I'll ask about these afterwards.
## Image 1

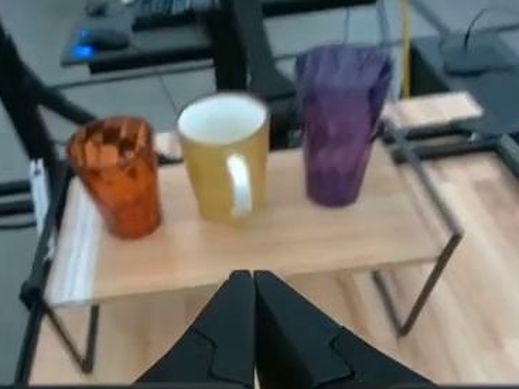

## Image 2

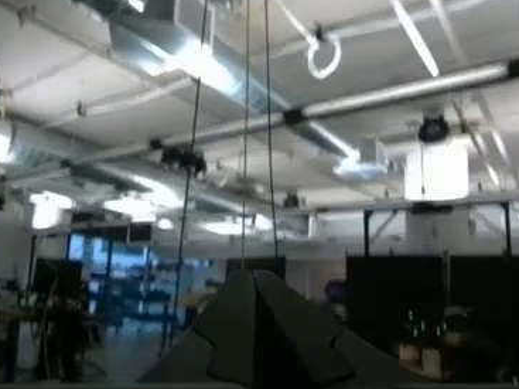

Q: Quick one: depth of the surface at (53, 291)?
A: 4995 mm
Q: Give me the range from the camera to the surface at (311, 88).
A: 3963 mm
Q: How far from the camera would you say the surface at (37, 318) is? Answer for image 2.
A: 4947 mm
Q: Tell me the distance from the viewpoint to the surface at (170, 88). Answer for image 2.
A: 4166 mm
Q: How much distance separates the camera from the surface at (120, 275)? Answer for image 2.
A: 5537 mm
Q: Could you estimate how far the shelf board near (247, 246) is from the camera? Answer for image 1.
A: 501 mm
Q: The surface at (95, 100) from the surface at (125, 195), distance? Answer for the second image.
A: 1715 mm
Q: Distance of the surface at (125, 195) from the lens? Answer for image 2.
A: 5889 mm
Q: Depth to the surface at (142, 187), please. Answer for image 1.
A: 476 mm
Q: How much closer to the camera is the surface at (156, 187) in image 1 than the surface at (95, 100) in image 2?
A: 3968 mm
